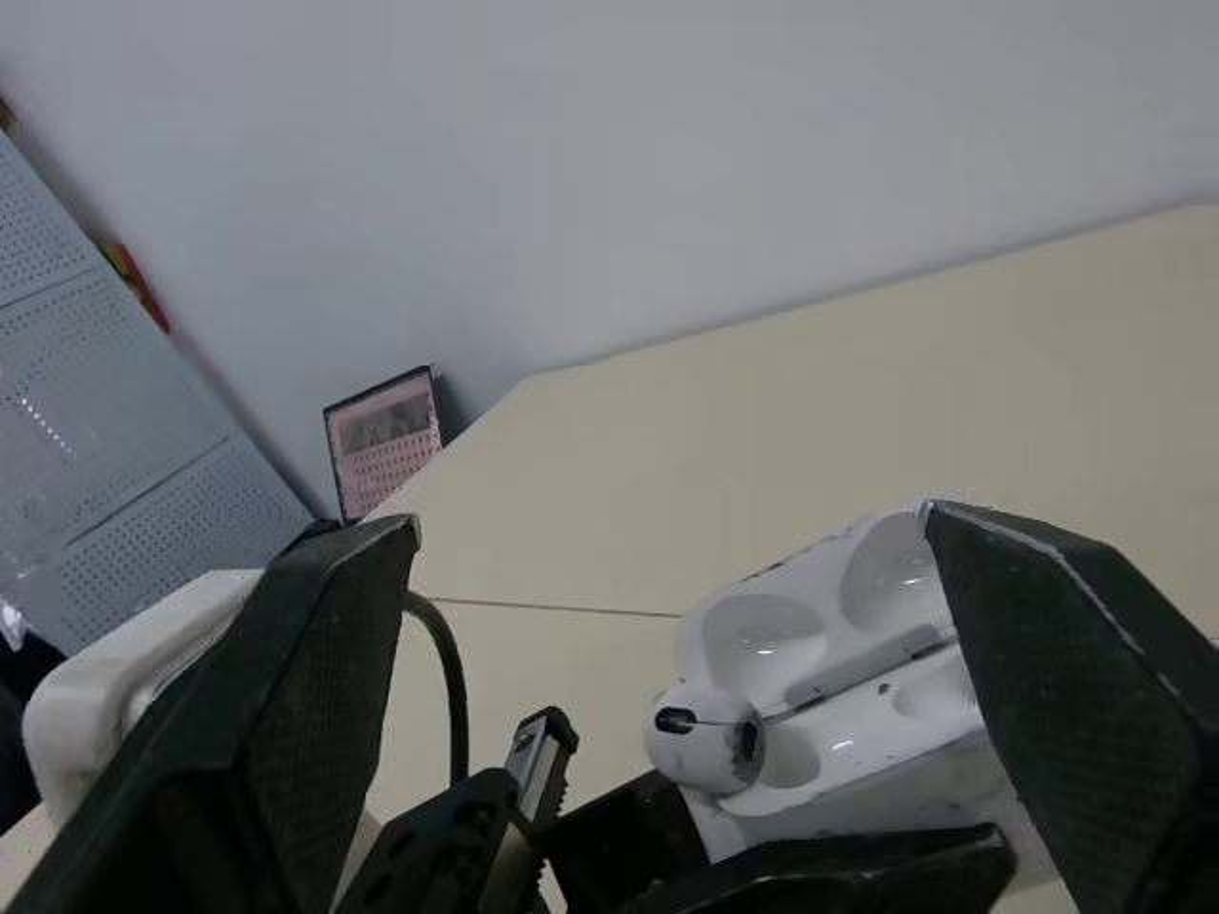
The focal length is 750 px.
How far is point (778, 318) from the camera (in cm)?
68.0
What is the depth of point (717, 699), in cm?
11.4
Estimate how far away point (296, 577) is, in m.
0.074
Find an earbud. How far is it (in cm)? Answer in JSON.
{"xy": [705, 737], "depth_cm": 11.0}
